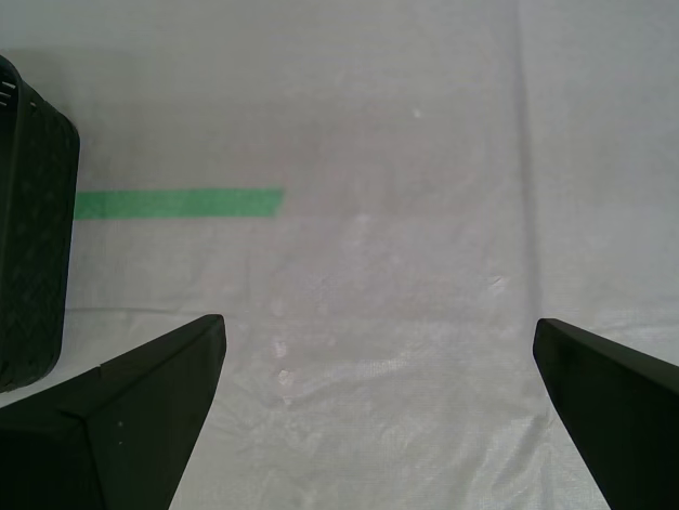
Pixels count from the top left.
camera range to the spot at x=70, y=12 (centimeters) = 29
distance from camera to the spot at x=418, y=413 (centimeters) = 26
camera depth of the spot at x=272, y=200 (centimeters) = 28
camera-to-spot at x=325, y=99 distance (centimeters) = 28
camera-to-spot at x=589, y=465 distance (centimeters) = 9
